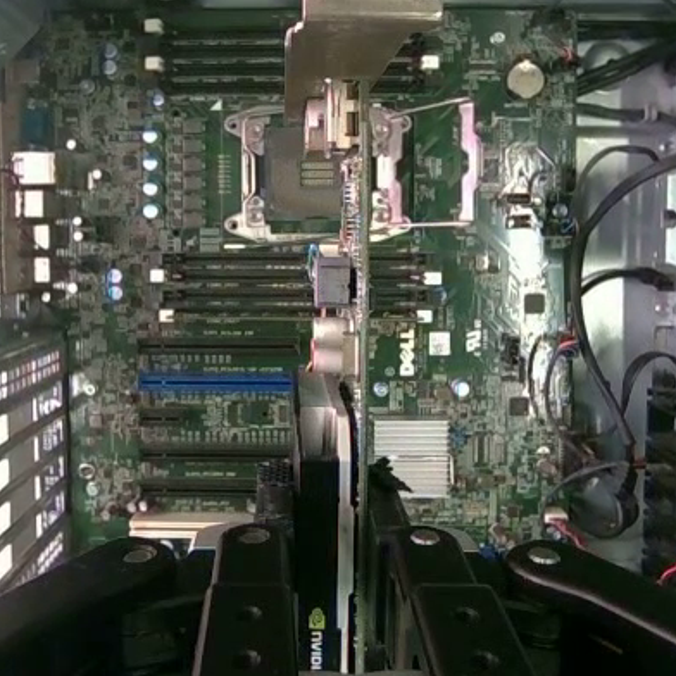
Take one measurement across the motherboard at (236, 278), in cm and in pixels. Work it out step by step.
Real size ≈ 28.9 cm
Edges: (39, 279), (563, 277)
Size in pixels = √((563 − 39)² + (279 − 277)²) = 524 px
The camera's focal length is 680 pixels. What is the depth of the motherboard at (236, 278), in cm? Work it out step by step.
Depth = focal length × real size ÷ size in pixels = 680 × 28.9 ÷ 524 = 37.5 cm
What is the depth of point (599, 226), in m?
0.38
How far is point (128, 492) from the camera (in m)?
0.39
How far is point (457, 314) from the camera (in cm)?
37.9
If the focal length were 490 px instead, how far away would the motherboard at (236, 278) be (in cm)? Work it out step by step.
Depth = focal length × real size ÷ size in pixels = 490 × 28.9 ÷ 524 = 27.0 cm
